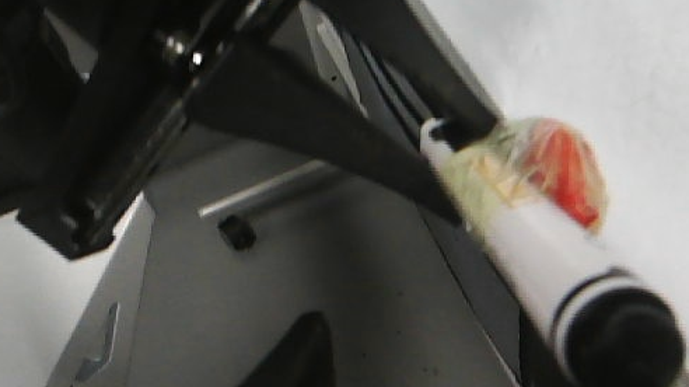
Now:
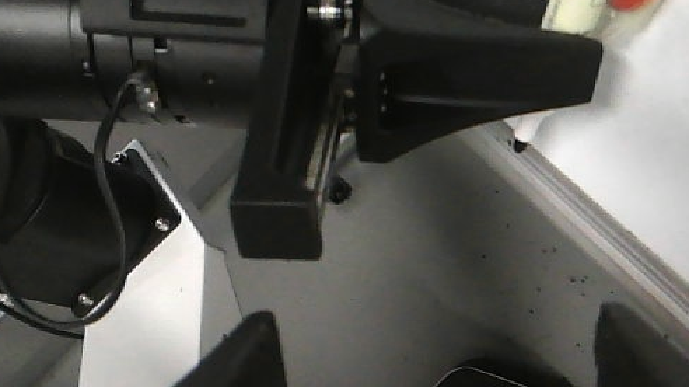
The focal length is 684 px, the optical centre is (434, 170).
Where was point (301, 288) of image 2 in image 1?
[161, 326]
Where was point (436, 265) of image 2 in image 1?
hidden
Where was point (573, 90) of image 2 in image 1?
moved
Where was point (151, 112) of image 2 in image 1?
moved
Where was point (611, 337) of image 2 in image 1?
on the gripper
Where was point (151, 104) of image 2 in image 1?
moved
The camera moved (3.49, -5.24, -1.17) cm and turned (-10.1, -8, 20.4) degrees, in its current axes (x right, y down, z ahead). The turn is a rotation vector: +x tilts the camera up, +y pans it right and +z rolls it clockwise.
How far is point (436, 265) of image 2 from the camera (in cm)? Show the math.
Same point in image 1: hidden, so can't triangulate
Estimated depth ≈ 125.0 cm
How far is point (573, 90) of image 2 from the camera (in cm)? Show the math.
Same point in image 1: it moved, so can't triangulate
Estimated depth ≈ 20.4 cm
